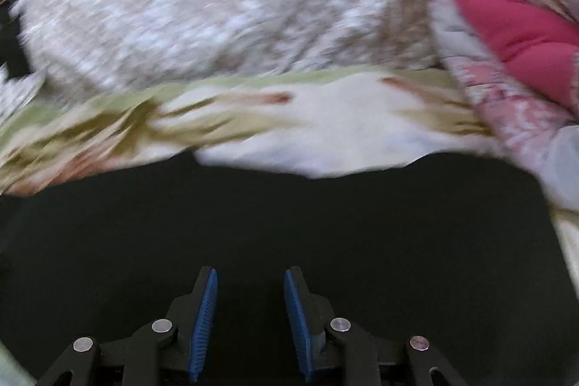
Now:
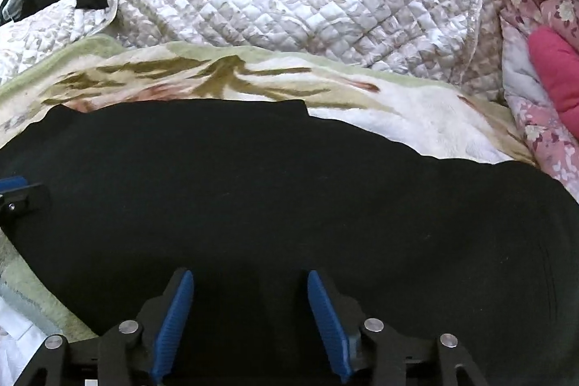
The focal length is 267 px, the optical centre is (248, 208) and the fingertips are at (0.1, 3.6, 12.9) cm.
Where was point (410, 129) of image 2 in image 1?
[316, 141]
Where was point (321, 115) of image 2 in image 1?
[211, 161]
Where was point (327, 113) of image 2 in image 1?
[221, 154]
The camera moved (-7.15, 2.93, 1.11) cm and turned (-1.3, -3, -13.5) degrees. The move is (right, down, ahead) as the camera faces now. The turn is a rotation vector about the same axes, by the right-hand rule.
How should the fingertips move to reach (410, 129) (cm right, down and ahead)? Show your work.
In image 1: (316, 141)
Lens distortion: too large to triangulate
Depth ≈ 22.3 cm
Right of the camera ≈ 16.1 cm
Down from the camera ≈ -7.9 cm
From the fingertips = (right, down, depth) - fingertips = (16.1, -7.9, 22.3) - (0.1, 3.6, 12.9) = (16.0, -11.5, 9.4) cm
Would closing now pinch that exact spot? no
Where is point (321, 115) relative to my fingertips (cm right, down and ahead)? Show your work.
In image 1: (211, 161)
Lens distortion: too large to triangulate
Depth ≈ 24.2 cm
Right of the camera ≈ 7.0 cm
Down from the camera ≈ -8.9 cm
From the fingertips = (right, down, depth) - fingertips = (7.0, -8.9, 24.2) - (0.1, 3.6, 12.9) = (6.9, -12.5, 11.3) cm
Would closing now pinch that exact spot? no
